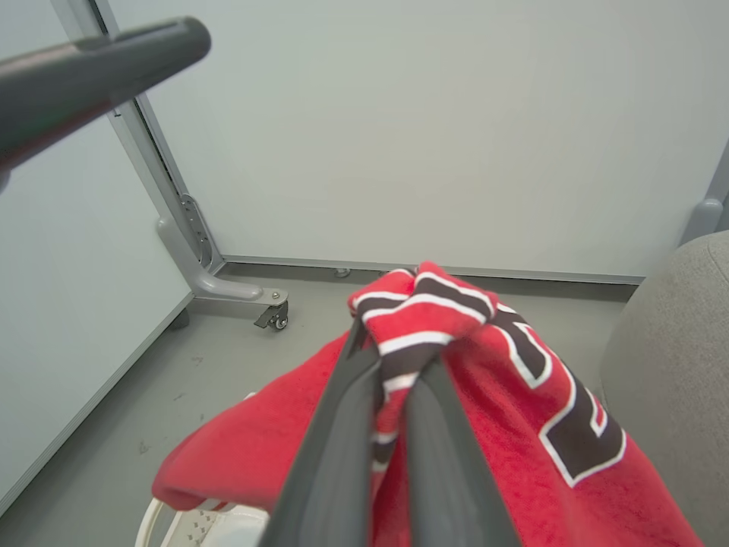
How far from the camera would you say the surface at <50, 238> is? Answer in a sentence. The photo places the surface at <50, 238> at a depth of 0.525 meters.
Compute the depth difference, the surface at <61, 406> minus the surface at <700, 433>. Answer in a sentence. From the viewpoint, the surface at <61, 406> is farther than the surface at <700, 433> by approximately 0.296 meters.
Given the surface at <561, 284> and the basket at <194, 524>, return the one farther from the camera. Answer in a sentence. Comparing the basket at <194, 524> and the surface at <561, 284>, the more distant object is the surface at <561, 284>.
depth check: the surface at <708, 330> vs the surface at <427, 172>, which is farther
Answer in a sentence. Between the surface at <708, 330> and the surface at <427, 172>, the object deeper in the scene is the surface at <427, 172>.
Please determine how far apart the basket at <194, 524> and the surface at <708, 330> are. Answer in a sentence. As the crow flies, the basket at <194, 524> to the surface at <708, 330> is 0.535 meters.
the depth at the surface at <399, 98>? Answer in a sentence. From the viewpoint of this photo, the surface at <399, 98> is 0.574 meters away.
